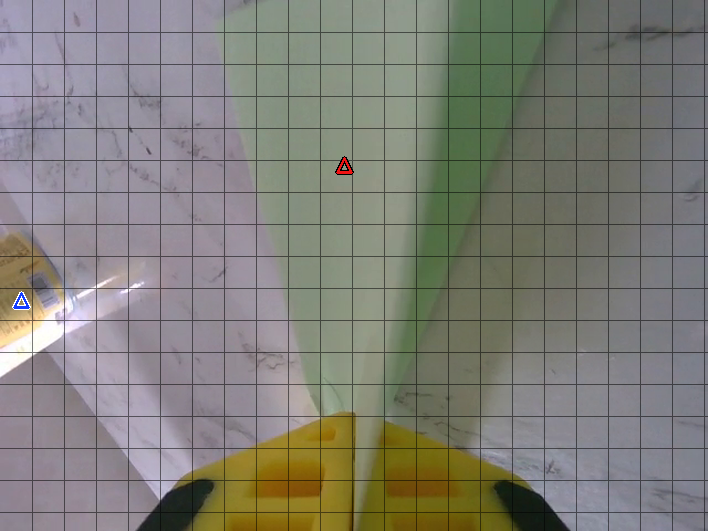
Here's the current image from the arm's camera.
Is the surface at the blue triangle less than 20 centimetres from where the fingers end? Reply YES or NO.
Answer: NO.
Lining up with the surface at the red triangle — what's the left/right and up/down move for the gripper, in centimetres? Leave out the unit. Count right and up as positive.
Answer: [-0.3, 5.2]
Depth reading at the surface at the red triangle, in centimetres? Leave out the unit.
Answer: 9.9
